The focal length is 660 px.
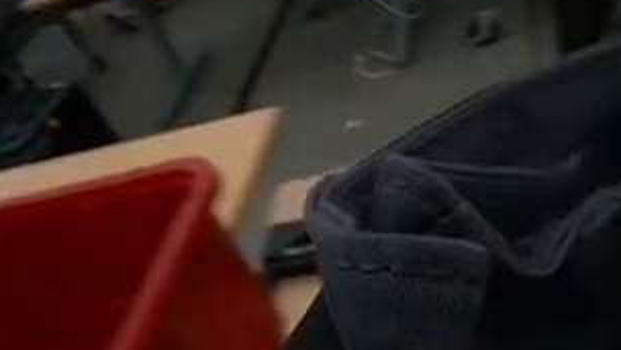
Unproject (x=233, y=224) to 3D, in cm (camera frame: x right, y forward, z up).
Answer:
(-9.8, 85.2, -6.4)

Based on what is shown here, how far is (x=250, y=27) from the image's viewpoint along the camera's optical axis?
3693 millimetres

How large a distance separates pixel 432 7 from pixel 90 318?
2.621 meters

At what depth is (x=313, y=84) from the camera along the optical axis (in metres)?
2.901

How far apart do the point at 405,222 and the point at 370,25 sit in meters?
3.139

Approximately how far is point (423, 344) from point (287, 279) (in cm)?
71.0

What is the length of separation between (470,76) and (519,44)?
0.795 feet

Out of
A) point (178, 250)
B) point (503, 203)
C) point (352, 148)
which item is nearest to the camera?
point (503, 203)

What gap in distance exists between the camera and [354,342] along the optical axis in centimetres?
8.1

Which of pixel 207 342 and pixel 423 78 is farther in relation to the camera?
pixel 423 78

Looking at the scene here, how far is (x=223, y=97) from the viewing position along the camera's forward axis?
10.323 feet

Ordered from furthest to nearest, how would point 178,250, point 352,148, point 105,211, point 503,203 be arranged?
point 352,148 > point 105,211 > point 178,250 > point 503,203

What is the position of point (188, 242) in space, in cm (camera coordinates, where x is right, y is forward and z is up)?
(-9.0, 49.0, -5.0)

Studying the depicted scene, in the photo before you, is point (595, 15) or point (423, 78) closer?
point (595, 15)

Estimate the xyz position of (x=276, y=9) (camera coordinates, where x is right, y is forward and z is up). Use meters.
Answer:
(-0.187, 3.766, 0.921)

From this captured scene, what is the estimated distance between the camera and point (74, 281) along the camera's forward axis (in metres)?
0.689

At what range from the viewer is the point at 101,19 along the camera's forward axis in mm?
4522

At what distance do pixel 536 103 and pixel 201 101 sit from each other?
3.148 m

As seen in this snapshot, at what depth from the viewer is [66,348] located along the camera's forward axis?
75.8cm

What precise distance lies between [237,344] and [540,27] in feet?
7.649

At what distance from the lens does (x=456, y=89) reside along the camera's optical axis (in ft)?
8.070

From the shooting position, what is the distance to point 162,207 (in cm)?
59.6

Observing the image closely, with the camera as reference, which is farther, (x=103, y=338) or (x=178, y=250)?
(x=103, y=338)
